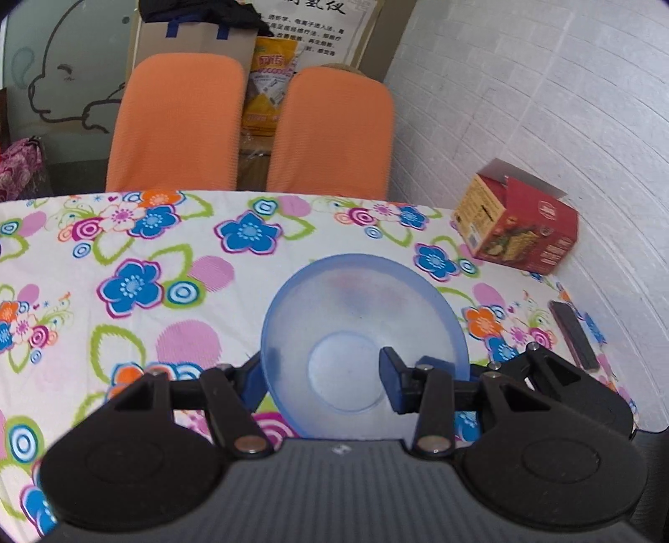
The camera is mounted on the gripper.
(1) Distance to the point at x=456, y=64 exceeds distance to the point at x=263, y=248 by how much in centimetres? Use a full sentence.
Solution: Behind the point at x=263, y=248, at a greater camera distance, sits the point at x=456, y=64, by 40.8 centimeters.
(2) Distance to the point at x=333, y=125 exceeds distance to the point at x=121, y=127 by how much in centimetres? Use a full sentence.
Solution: Behind the point at x=121, y=127, at a greater camera distance, sits the point at x=333, y=125, by 23.5 centimeters.
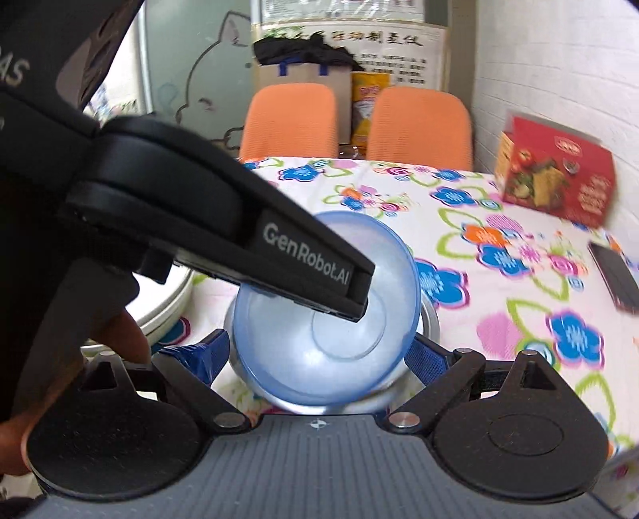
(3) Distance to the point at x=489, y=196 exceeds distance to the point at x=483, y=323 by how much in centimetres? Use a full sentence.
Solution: Behind the point at x=483, y=323, at a greater camera distance, sits the point at x=489, y=196, by 22.9 centimeters.
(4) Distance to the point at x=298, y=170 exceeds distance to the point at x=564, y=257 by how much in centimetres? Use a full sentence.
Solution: Behind the point at x=564, y=257, at a greater camera distance, sits the point at x=298, y=170, by 24.0 centimeters.
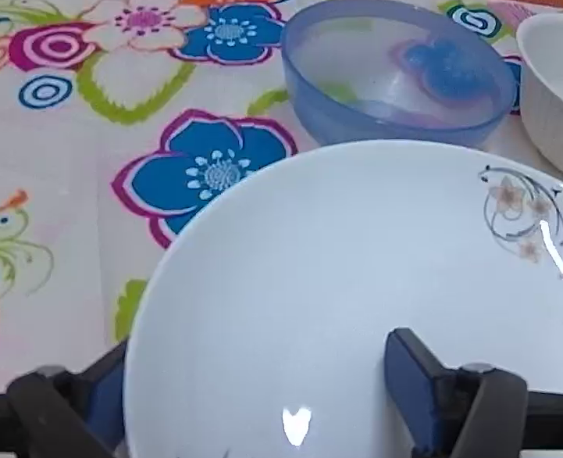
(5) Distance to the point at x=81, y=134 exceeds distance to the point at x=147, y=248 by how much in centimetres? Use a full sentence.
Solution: Behind the point at x=147, y=248, at a greater camera distance, sits the point at x=81, y=134, by 3.4 centimeters.
